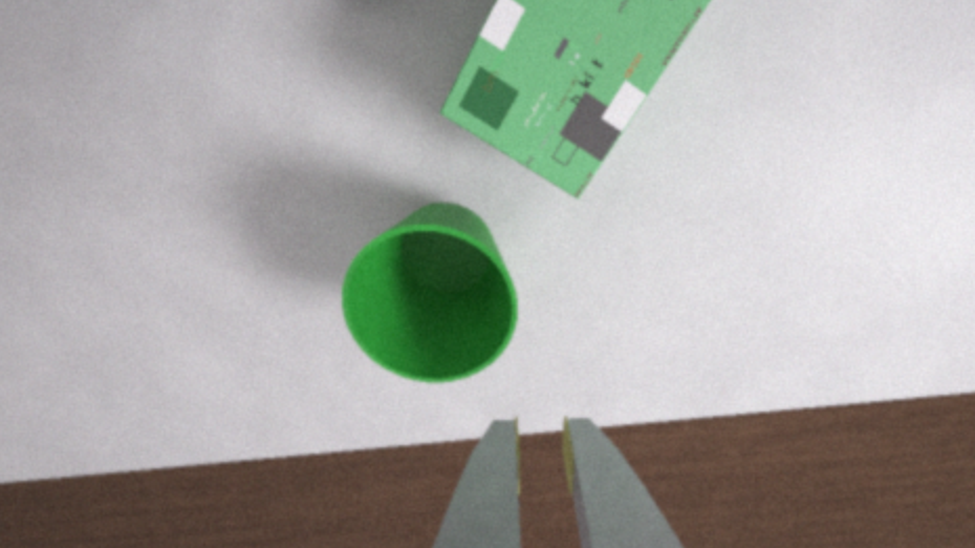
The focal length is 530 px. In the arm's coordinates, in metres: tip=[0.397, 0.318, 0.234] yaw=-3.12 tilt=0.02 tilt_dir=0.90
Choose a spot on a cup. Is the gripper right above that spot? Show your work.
Cup: at (430, 297)
Spot straight below the gripper: (521, 223)
Error right in the picture ≈ -0.061 m
Error up in the picture ≈ -0.045 m
Picture right, in the arm's axes = (cos(yaw), sin(yaw)) = (cos(-3.12), sin(-3.12)) = (-1.000, -0.022)
Picture up, in the arm's axes = (-sin(yaw), cos(yaw)) = (0.022, -1.000)
Move = error right · picture right + error up · picture up = -0.061 · (-1.000, -0.022) + (-0.045) · (0.022, -1.000) = (0.060, 0.046) m
Target = tip + move = (0.397, 0.318) + (0.060, 0.046) = (0.457, 0.364) m
Distance to move = √(0.060² + 0.046²) = 0.076 m
Lined up (within 0.02 m)? 0.076 ≥ 0.02, so no
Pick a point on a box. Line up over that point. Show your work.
Box: at (588, 15)
Spot straight below the gripper: (521, 223)
Error right in the picture ≈ 0.025 m
Error up in the picture ≈ 0.111 m
Picture right, in the arm's axes = (cos(yaw), sin(yaw)) = (cos(-3.12), sin(-3.12)) = (-1.000, -0.022)
Picture up, in the arm's axes = (-sin(yaw), cos(yaw)) = (0.022, -1.000)
Move = error right · picture right + error up · picture up = 0.025 · (-1.000, -0.022) + 0.111 · (0.022, -1.000) = (-0.023, -0.112) m
Target = tip + move = (0.397, 0.318) + (-0.023, -0.112) = (0.374, 0.206) m
Distance to move = √((-0.023)² + (-0.112)²) = 0.114 m
Lined up to begin with (within 0.02 m)? 0.114 ≥ 0.02, so no
